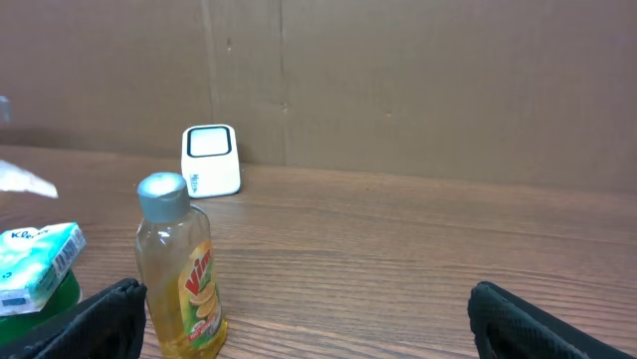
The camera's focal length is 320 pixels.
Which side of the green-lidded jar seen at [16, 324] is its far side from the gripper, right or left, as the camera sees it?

Left.

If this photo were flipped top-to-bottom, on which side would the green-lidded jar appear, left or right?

Left.

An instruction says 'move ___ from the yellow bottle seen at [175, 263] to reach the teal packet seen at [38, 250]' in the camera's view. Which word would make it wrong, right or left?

Right.

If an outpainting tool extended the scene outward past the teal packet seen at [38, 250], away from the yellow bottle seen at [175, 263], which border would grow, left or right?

Left.

